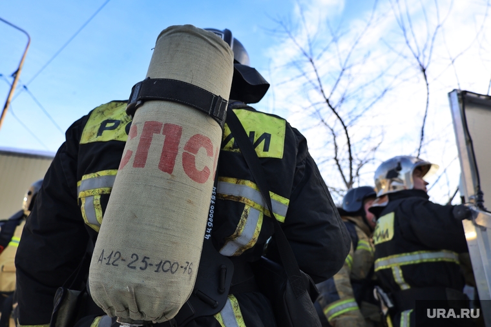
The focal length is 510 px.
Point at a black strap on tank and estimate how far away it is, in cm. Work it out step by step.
Location: (177, 97)
Edge pixels: (131, 89), (225, 104)
Apparent size = sqrt((225 - 131)**2 + (104 - 89)**2) = 95 px
Physical size ~ 18.1 cm
Depth = focal length * physical size / apparent size = 510 * 18.1 / 95 = 97.2 cm
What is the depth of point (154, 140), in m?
0.927
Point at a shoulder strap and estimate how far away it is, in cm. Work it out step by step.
Location: (265, 193)
Edge pixels: (229, 108), (302, 293)
Apparent size = sqrt((302 - 229)**2 + (293 - 108)**2) = 199 px
Physical size ~ 42.1 cm
Depth = focal length * physical size / apparent size = 510 * 42.1 / 199 = 107.9 cm
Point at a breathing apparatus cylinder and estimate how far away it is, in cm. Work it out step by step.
Location: (163, 188)
Edge pixels: (130, 322), (199, 30)
Apparent size = sqrt((199 - 130)**2 + (322 - 30)**2) = 300 px
Physical size ~ 53.1 cm
Depth = focal length * physical size / apparent size = 510 * 53.1 / 300 = 90.3 cm
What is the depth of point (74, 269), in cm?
121.0
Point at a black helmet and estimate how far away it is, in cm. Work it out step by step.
Location: (243, 71)
Edge pixels: (224, 29), (256, 102)
Apparent size = sqrt((256 - 224)**2 + (102 - 29)**2) = 80 px
Physical size ~ 20.7 cm
Depth = focal length * physical size / apparent size = 510 * 20.7 / 80 = 132.0 cm
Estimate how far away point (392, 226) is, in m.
1.924
